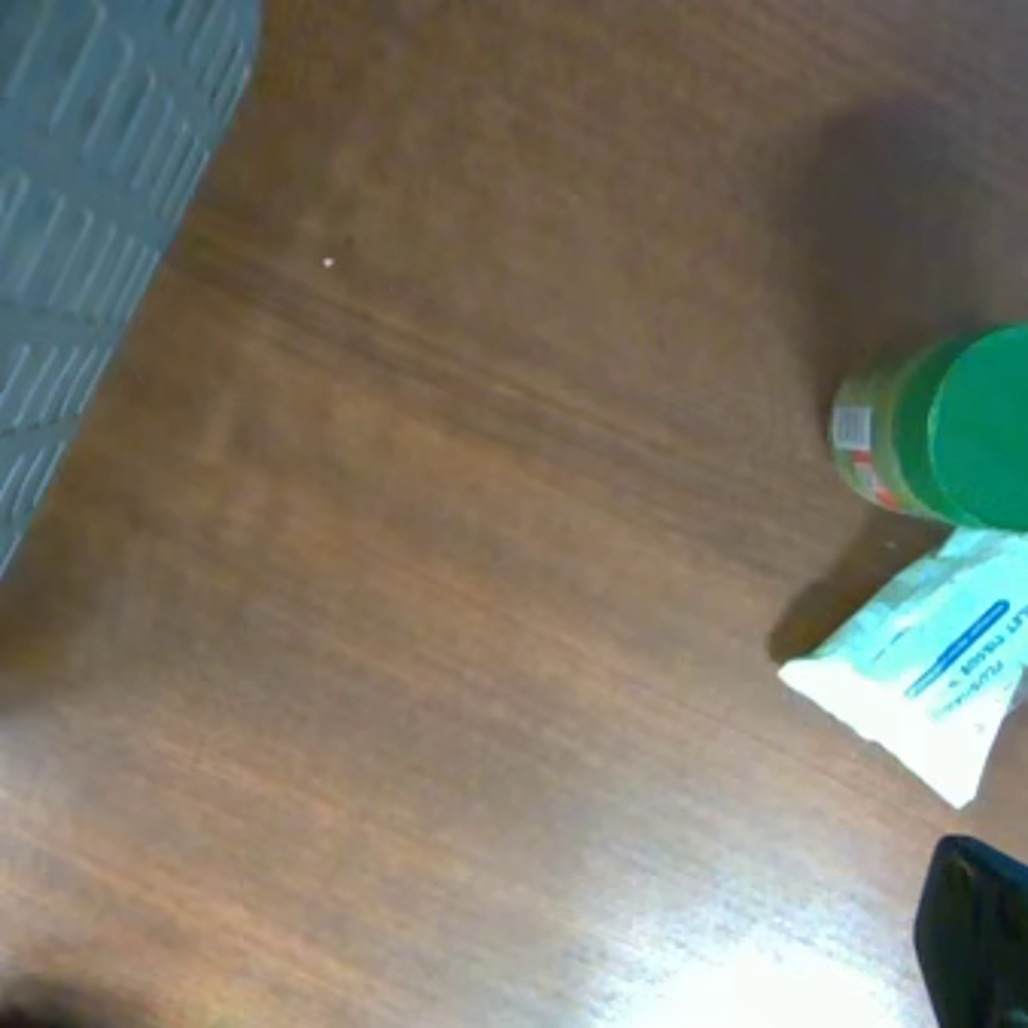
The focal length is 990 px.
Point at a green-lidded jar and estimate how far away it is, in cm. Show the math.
Position in the image: (980, 430)
Opposite edges: (963, 340), (1010, 529)
Apparent size = sqrt((1010 - 963)**2 + (529 - 340)**2) = 195 px
True size ~ 6.1 cm
Distance from the camera = focal length * true size / apparent size = 990 * 6.1 / 195 = 31.0 cm
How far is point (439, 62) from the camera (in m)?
0.374
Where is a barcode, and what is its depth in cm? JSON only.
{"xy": [853, 415], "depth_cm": 35.9}
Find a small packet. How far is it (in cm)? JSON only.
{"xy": [974, 621], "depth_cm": 35.7}
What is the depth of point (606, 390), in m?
0.387
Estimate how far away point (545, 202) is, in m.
0.380
